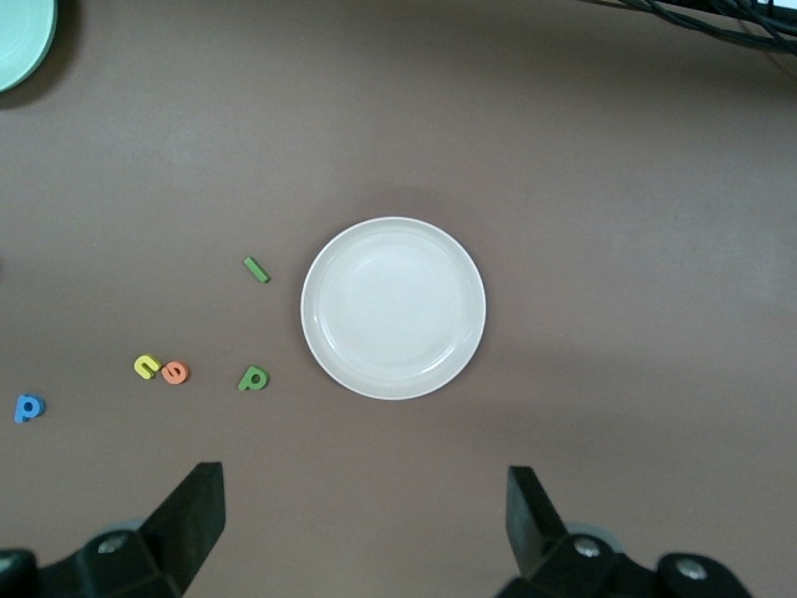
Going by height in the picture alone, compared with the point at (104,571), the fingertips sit higher.
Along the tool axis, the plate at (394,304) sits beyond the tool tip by 378 mm.
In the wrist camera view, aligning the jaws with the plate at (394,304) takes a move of 6 mm right and 12 mm up.
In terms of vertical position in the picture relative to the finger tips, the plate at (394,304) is further up.
